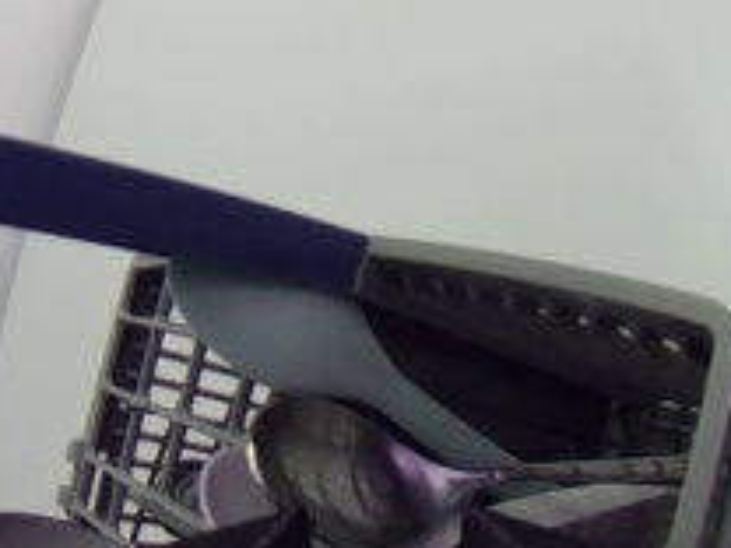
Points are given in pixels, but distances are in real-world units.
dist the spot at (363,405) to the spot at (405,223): 188 millimeters
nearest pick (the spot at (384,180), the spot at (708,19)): the spot at (708,19)
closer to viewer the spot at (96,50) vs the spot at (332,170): the spot at (332,170)
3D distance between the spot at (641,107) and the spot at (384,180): 113 millimeters
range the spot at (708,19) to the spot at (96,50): 520 millimeters
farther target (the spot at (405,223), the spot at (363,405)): the spot at (405,223)
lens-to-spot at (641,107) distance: 241 millimeters
